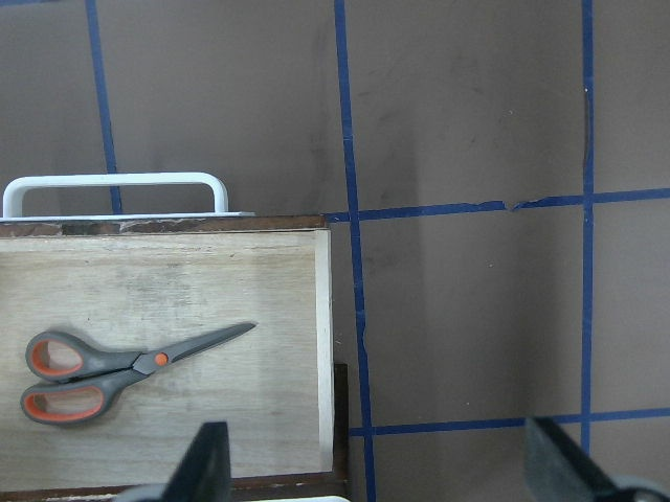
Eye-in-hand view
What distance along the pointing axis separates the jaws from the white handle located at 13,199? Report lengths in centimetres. 21.0
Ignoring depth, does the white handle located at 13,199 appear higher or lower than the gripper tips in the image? higher
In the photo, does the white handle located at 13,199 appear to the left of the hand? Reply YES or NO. YES
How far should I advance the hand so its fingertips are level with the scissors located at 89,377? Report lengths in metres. 0.230
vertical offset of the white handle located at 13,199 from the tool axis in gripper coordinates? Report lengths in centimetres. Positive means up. 7.8
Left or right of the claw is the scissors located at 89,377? left
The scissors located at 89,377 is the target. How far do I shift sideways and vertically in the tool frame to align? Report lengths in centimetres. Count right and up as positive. [-21.5, -6.6]
